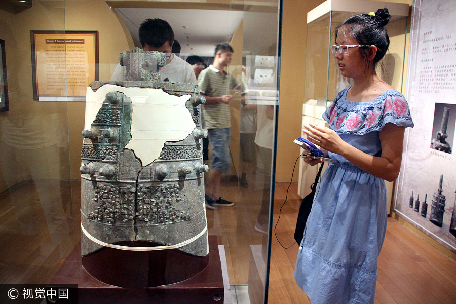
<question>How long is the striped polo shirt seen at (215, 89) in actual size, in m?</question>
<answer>0.64</answer>
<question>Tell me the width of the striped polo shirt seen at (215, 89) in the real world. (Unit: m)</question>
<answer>0.45</answer>
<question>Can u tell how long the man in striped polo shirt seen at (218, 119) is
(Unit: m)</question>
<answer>1.65</answer>
